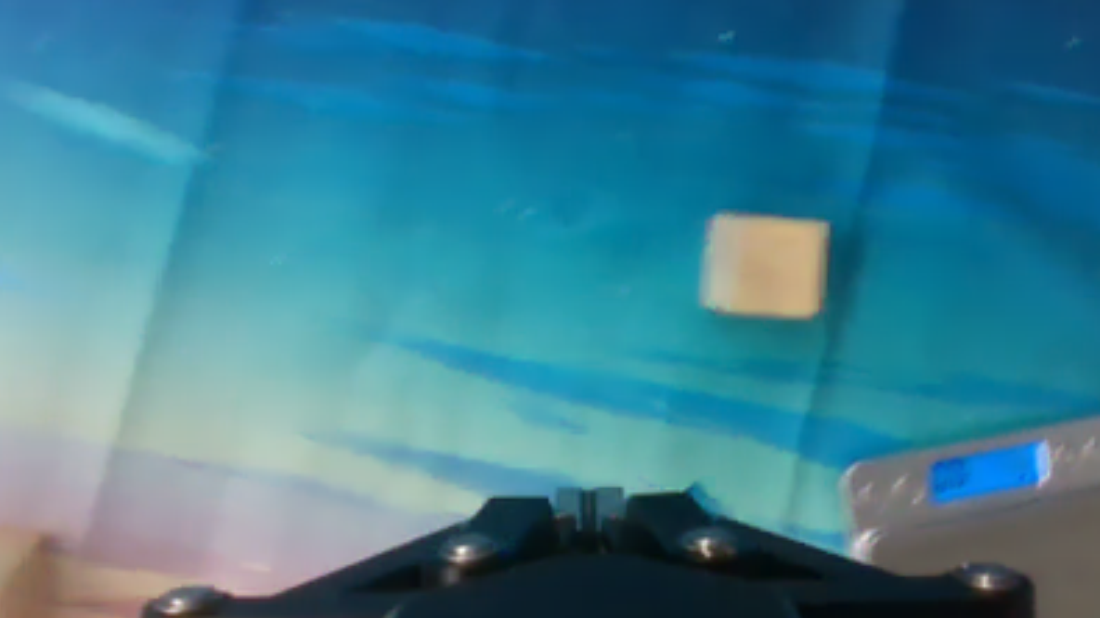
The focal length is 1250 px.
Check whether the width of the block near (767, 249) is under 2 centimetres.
no

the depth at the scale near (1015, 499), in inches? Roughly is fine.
Depth: 18 inches.

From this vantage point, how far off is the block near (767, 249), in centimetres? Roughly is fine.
Approximately 44 centimetres.

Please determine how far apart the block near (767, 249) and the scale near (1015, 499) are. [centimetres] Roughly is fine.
~13 centimetres

